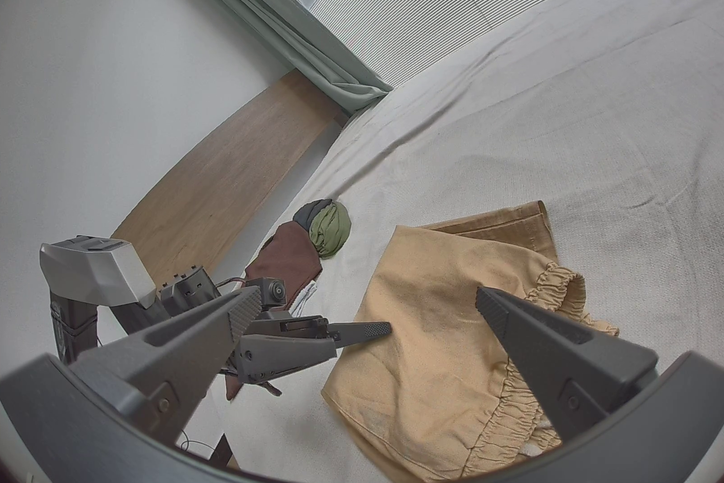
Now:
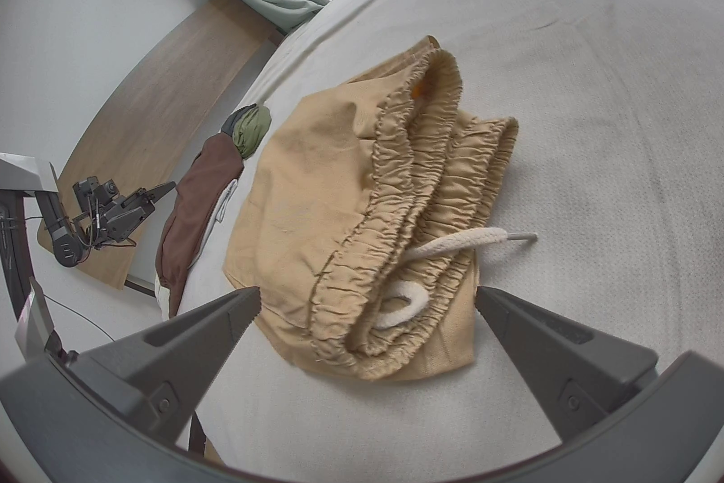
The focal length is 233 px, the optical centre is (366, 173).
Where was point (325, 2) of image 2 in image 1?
[388, 88]
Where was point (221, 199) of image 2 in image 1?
[298, 299]
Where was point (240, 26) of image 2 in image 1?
[309, 106]
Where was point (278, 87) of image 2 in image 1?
[354, 184]
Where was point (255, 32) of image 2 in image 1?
[323, 112]
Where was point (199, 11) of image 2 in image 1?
[271, 89]
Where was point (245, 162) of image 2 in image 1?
[323, 263]
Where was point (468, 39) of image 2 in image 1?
[572, 204]
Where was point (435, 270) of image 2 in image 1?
[548, 436]
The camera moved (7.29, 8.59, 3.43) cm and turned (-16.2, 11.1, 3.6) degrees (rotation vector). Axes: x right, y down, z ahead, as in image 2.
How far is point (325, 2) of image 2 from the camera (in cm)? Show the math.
In image 1: (388, 88)
Lens distortion: too large to triangulate
Estimated depth ≈ 104.0 cm
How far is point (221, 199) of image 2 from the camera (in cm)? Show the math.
In image 1: (298, 299)
Lens distortion: too large to triangulate
Estimated depth ≈ 40.2 cm
